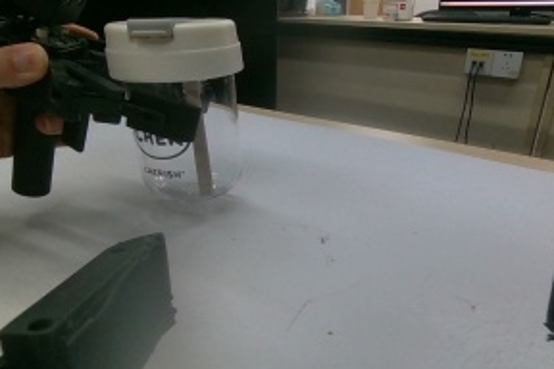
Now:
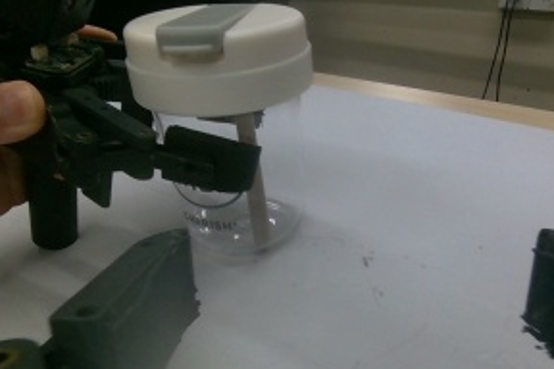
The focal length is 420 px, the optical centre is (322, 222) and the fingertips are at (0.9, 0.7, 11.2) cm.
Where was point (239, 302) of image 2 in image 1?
[194, 247]
